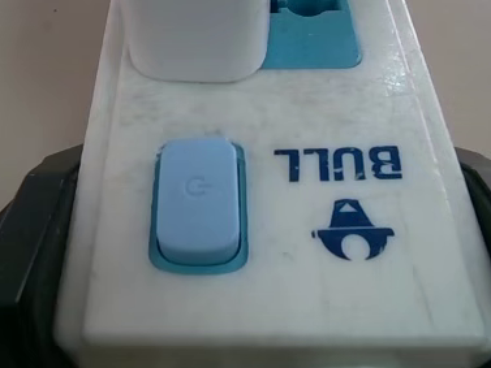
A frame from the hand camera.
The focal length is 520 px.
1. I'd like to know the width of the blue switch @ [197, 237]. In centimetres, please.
1.3 centimetres
